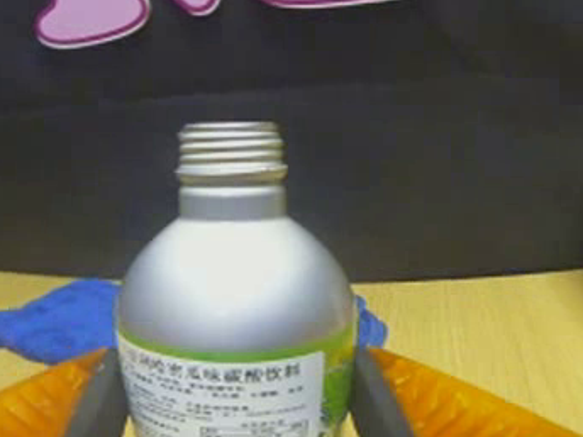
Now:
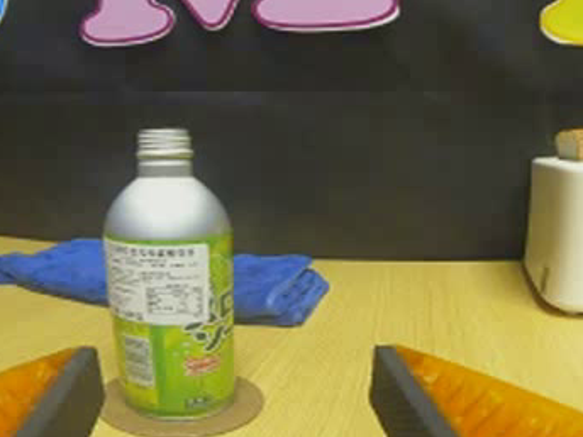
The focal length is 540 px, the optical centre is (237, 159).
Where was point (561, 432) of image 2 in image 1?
on the gripper
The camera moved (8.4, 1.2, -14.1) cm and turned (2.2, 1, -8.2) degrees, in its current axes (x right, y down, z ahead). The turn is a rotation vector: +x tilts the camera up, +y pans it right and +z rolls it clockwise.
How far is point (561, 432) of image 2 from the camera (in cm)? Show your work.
Same point in image 1: it moves with the camera, so can't triangulate
Depth ≈ 8.7 cm
